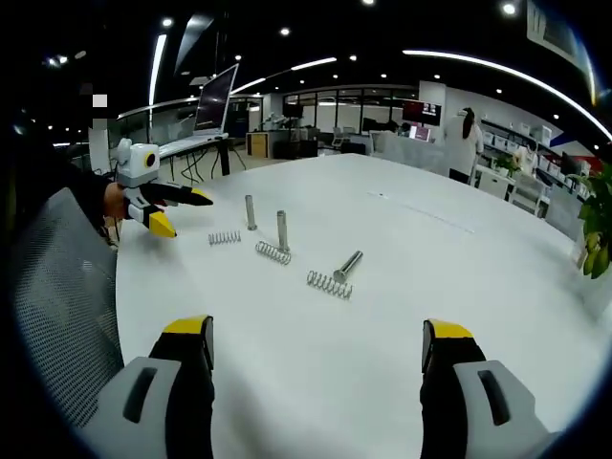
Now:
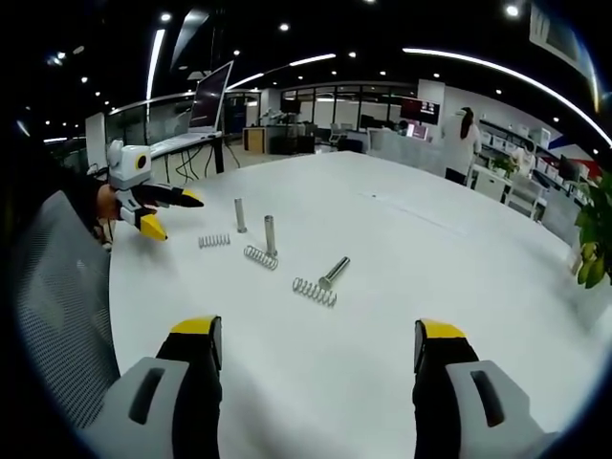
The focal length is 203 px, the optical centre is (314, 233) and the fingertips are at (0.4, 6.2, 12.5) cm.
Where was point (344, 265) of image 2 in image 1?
[358, 259]
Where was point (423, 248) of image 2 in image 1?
[432, 243]
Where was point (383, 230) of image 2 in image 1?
[392, 227]
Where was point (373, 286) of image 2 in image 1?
[386, 279]
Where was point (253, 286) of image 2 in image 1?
[266, 280]
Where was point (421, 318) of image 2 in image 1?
[429, 318]
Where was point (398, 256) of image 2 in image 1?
[408, 251]
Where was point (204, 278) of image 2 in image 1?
[214, 274]
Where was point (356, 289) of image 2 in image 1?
[370, 282]
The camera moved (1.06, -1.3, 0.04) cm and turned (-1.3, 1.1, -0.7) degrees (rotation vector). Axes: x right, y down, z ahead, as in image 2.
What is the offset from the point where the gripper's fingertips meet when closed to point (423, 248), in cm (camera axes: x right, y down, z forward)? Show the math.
Match in image 1: (432, 243)
Lens distortion: too large to triangulate
Depth ~ 31.2 cm
Right of the camera ~ 18.7 cm
Down from the camera ~ 2.5 cm
From the fingertips = (right, down, depth) - fingertips = (18.7, 2.5, 31.2) - (0.4, 6.2, 12.5) = (18.3, -3.7, 18.7) cm
Is that point where the fingertips would close? no
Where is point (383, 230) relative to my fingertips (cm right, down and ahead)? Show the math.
Match in image 1: (392, 227)
Lens distortion: small
Corrected for the turn = (392, 227) rotated by (1.3, -1.1, 0.7) degrees = (388, 223)
Parallax in y = 223 - 230 = -7 px, too small to triangulate
Depth ~ 35.4 cm
Right of the camera ~ 12.7 cm
Down from the camera ~ -0.5 cm
From the fingertips = (right, down, depth) - fingertips = (12.7, -0.5, 35.4) - (0.4, 6.2, 12.5) = (12.3, -6.7, 22.9) cm
Is that point where the fingertips would close? no
